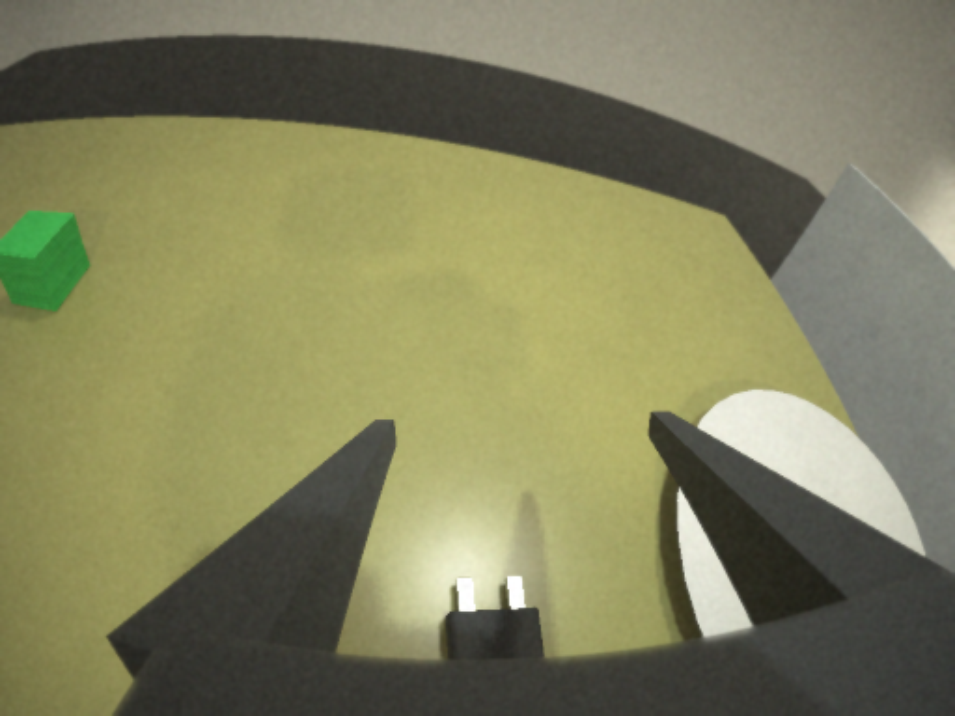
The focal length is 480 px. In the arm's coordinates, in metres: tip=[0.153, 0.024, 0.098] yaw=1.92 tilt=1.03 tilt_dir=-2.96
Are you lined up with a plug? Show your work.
Plug: pixel (493, 627)
Spot straight below the gripper: (456, 545)
Offset right in the image ≈ 0.013 m
Offset up in the image ≈ -0.041 m
Image right, in the arm's axes = (cos(yaw), sin(yaw)) = (cos(1.92), sin(1.92)) = (-0.342, 0.940)
Image up, in the arm's axes = (-sin(yaw), cos(yaw)) = (-0.940, -0.342)
Move = offset right × image right + offset up × image up = 0.013 × (-0.342, 0.940) + (-0.041) × (-0.940, -0.342) = (0.034, 0.026) m
New position = tip + move = (0.153, 0.024) + (0.034, 0.026) = (0.187, 0.050) m
Length of the move = √(0.034² + 0.026²) = 0.043 m
Lined up (within 0.02 m)? 0.043 ≥ 0.02, so no
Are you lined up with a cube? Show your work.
Cube: pixel (41, 260)
Spot straight below the gripper: (456, 545)
Offset right in the image ≈ -0.267 m
Offset up in the image ≈ 0.103 m
Image right, in the arm's axes = (cos(yaw), sin(yaw)) = (cos(1.92), sin(1.92)) = (-0.342, 0.940)
Image up, in the arm's axes = (-sin(yaw), cos(yaw)) = (-0.940, -0.342)
Move = offset right × image right + offset up × image up = -0.267 × (-0.342, 0.940) + 0.103 × (-0.940, -0.342) = (-0.006, -0.286) m
New position = tip + move = (0.153, 0.024) + (-0.006, -0.286) = (0.147, -0.262) m
Length of the move = √((-0.006)² + (-0.286)²) = 0.286 m
Lined up (within 0.02 m)? 0.286 ≥ 0.02, so no
